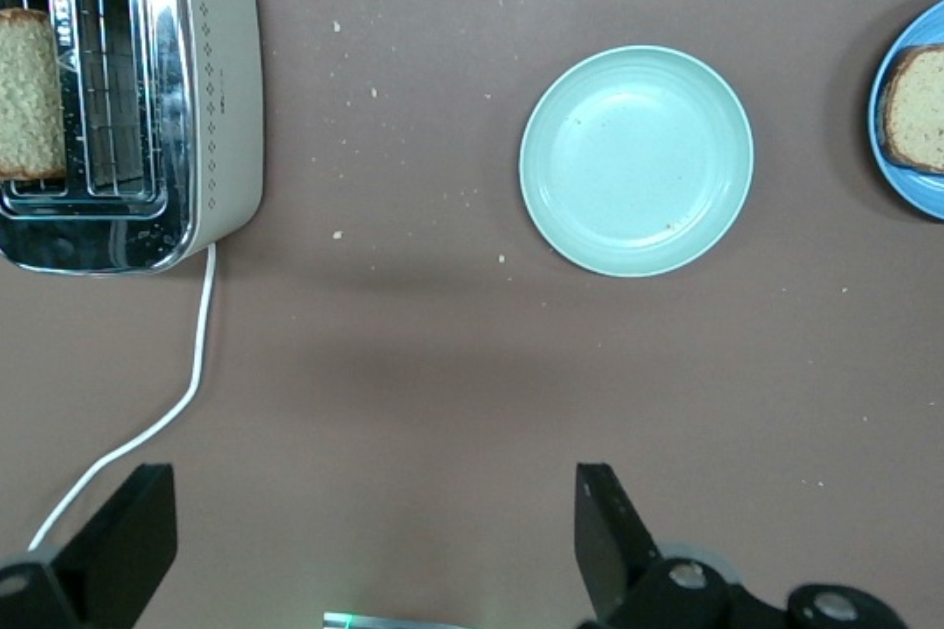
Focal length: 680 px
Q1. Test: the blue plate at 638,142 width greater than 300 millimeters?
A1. no

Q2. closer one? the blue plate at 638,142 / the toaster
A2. the toaster

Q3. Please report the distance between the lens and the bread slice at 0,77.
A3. ~410 millimeters

